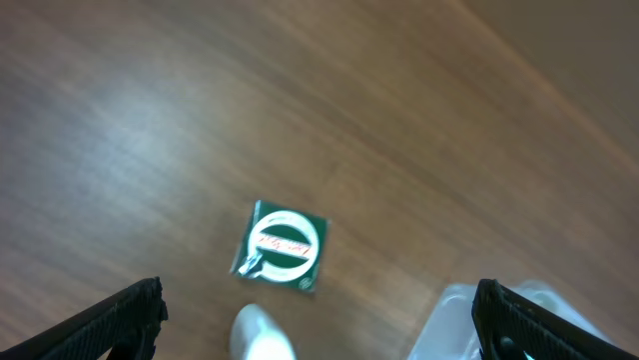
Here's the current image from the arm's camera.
Is the green box at (278, 256) rightward of where the gripper currently is? Write 1 for yes and 0 for no.
0

How far is the green box at (278, 256) beyond where the jaws currently end, along the gripper axis, in cm?
around 13.5 centimeters

